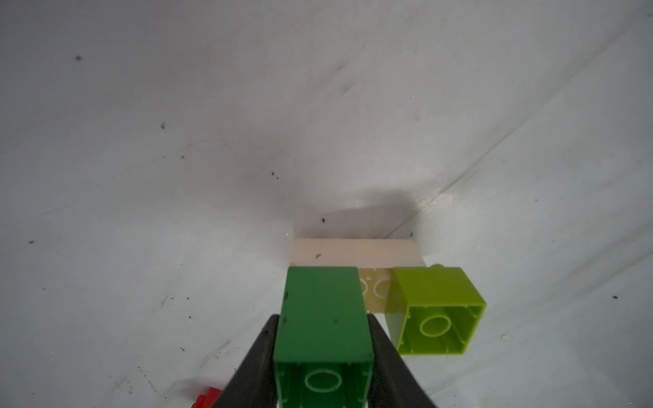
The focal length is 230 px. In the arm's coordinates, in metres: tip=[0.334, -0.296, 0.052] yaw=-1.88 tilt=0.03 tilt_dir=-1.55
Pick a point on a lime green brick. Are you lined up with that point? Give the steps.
Lime green brick: at (437, 310)
Spot straight below the gripper: (323, 328)
Gap right in the image ~ 0.047 m
Gap up in the image ~ 0.007 m
Image right, in the arm's axes = (cos(yaw), sin(yaw)) = (cos(-1.88), sin(-1.88)) = (-0.304, -0.953)
Image up, in the arm's axes = (-sin(yaw), cos(yaw)) = (0.953, -0.304)
Move = gap right * image right + gap up * image up = 0.047 * (-0.304, -0.953) + 0.007 * (0.953, -0.304) = (-0.008, -0.047) m
Goal = tip + move = (0.334, -0.296) + (-0.008, -0.047) = (0.326, -0.343) m
Length of the move = sqrt((-0.008)**2 + (-0.047)**2) = 0.048 m
Lined up (within 0.02 m)? 0.048 >= 0.02, so no
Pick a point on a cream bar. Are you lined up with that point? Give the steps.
Cream bar: at (352, 252)
Spot straight below the gripper: (323, 328)
Gap right in the image ~ 0.015 m
Gap up in the image ~ 0.014 m
Image right, in the arm's axes = (cos(yaw), sin(yaw)) = (cos(-1.88), sin(-1.88)) = (-0.304, -0.953)
Image up, in the arm's axes = (-sin(yaw), cos(yaw)) = (0.953, -0.304)
Move = gap right * image right + gap up * image up = 0.015 * (-0.304, -0.953) + 0.014 * (0.953, -0.304) = (0.009, -0.019) m
Goal = tip + move = (0.334, -0.296) + (0.009, -0.019) = (0.343, -0.315) m
Length of the move = sqrt(0.009**2 + (-0.019)**2) = 0.021 m
Lined up (within 0.02 m)? 0.021 >= 0.02, so no
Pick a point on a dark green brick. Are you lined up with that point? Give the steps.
Dark green brick: at (323, 318)
Spot straight below the gripper: (323, 328)
Gap right in the image ~ 0.000 m
Gap up in the image ~ 0.014 m
Image right, in the arm's axes = (cos(yaw), sin(yaw)) = (cos(-1.88), sin(-1.88)) = (-0.304, -0.953)
Image up, in the arm's axes = (-sin(yaw), cos(yaw)) = (0.953, -0.304)
Move = gap right * image right + gap up * image up = 0.000 * (-0.304, -0.953) + 0.014 * (0.953, -0.304) = (0.013, -0.004) m
Goal = tip + move = (0.334, -0.296) + (0.013, -0.004) = (0.347, -0.300) m
Length of the move = sqrt(0.013**2 + (-0.004)**2) = 0.014 m
Lined up (within 0.02 m)? 0.014 < 0.02, so yes
